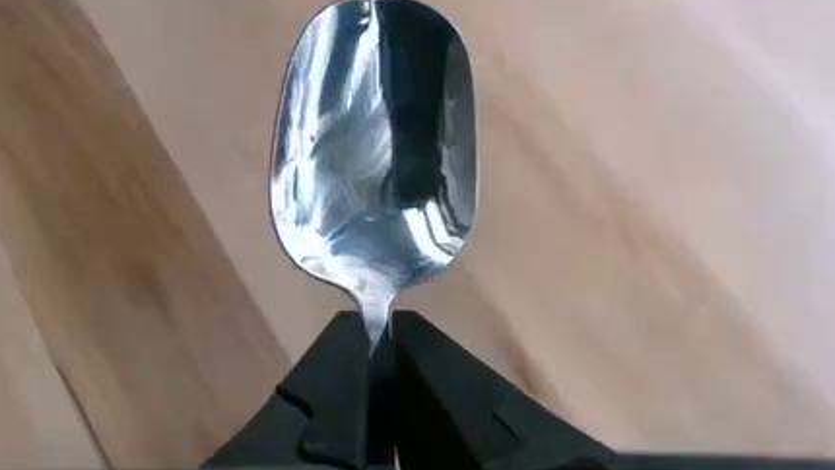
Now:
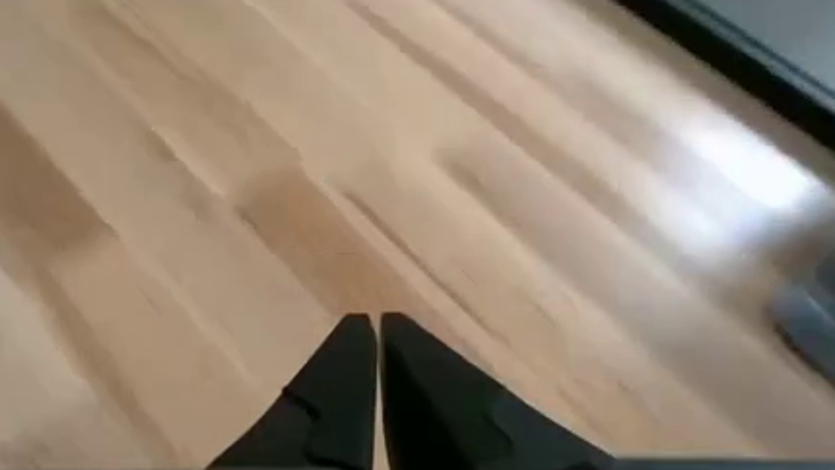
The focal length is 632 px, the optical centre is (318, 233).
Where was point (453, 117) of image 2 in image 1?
out of view
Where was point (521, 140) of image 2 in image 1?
out of view
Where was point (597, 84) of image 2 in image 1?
out of view
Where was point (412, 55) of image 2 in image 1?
out of view
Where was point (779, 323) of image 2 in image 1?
out of view
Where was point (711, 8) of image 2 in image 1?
out of view
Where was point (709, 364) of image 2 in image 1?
out of view
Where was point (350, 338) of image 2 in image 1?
on the gripper
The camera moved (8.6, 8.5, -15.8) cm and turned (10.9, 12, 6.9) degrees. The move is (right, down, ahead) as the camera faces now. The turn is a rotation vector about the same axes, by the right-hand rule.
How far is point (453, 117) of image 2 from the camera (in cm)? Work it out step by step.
Match in image 1: out of view, so can't triangulate
Depth by eye ≈ 32.2 cm
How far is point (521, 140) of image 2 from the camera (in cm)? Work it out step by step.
Match in image 1: out of view, so can't triangulate
Depth by eye ≈ 32.0 cm
